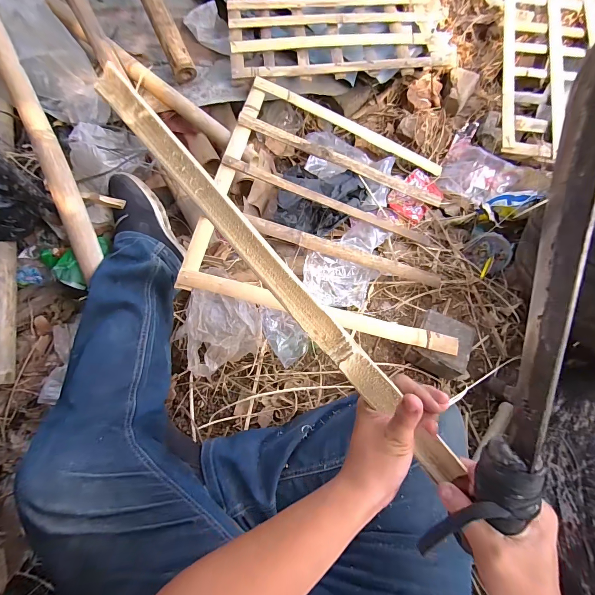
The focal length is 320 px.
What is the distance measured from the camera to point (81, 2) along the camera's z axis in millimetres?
716

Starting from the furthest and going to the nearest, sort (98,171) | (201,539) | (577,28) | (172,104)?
(577,28)
(172,104)
(98,171)
(201,539)

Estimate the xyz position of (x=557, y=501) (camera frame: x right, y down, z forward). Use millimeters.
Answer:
(374, 293, 461)

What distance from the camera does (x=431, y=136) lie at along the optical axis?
89.3 cm

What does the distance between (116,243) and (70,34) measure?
2.078 ft

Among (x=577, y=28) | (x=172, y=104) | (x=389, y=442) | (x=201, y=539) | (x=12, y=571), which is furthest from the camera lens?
(x=577, y=28)

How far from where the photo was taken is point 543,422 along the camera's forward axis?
0.22 metres

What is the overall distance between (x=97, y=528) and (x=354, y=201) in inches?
29.33

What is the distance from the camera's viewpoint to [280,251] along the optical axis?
2.374 ft

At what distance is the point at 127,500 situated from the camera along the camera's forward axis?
397 millimetres

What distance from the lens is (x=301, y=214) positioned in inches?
28.99

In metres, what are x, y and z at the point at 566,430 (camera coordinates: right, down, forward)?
(0.414, 0.204, 0.494)

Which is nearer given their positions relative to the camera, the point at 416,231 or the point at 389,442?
the point at 389,442

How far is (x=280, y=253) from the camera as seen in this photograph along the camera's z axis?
0.72 m

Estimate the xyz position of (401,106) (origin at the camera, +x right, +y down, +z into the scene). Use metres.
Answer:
(0.298, -0.547, 0.918)

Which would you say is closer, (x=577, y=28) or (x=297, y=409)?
(x=297, y=409)

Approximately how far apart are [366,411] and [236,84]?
0.84 meters

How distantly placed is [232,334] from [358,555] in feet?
1.31

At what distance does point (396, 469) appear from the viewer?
0.27m

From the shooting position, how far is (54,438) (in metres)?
0.41

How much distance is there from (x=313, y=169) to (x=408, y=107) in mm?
357

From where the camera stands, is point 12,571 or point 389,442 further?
point 12,571

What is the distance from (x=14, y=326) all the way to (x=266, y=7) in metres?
1.00
